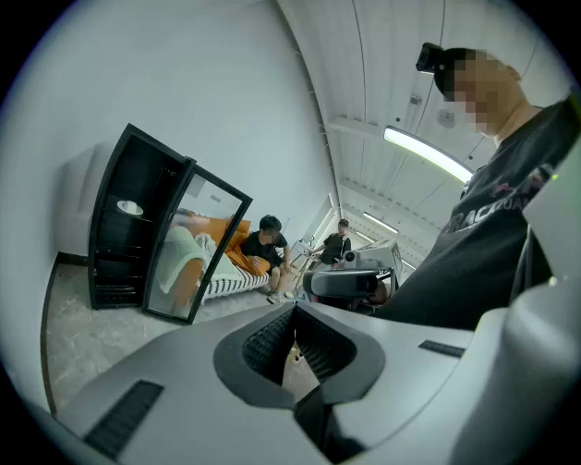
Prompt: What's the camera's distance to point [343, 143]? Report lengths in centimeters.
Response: 235

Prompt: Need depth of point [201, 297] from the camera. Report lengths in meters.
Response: 0.76

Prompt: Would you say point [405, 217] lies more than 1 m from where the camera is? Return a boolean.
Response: true

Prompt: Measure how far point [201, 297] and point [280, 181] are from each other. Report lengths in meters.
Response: 1.73

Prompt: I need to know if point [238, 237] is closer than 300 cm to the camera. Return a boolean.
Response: true

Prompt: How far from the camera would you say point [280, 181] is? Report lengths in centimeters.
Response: 197

